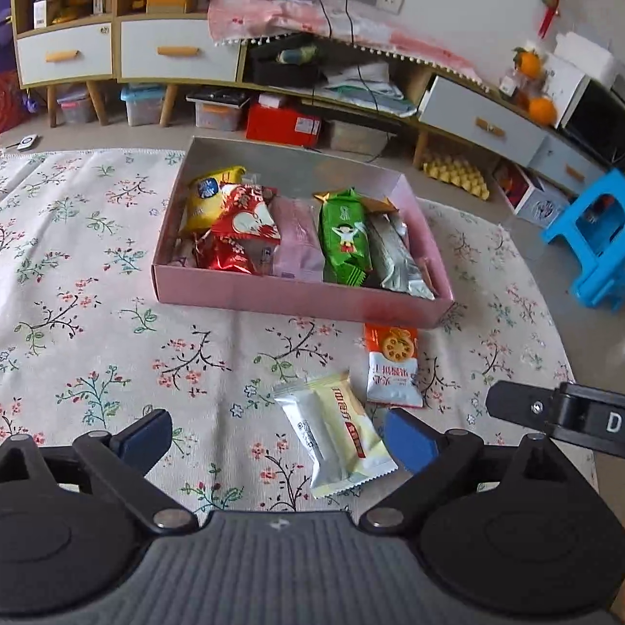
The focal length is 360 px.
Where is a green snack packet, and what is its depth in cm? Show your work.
Pixel: (343, 232)
Edges: (320, 241), (366, 235)
Size in the image = sqrt((366 - 320)**2 + (241 - 235)**2) = 46 px
Actual size ~ 3.8 cm
Depth = focal length * actual size / size in the image = 360 * 3.8 / 46 = 29.7 cm
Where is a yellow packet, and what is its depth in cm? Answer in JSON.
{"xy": [204, 202], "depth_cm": 29.9}
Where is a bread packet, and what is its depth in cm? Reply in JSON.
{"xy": [330, 422], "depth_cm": 23.6}
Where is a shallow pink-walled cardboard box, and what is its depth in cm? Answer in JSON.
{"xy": [295, 171], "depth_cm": 37.2}
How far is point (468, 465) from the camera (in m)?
0.078
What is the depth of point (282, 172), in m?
0.372
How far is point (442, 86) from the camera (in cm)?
77.1
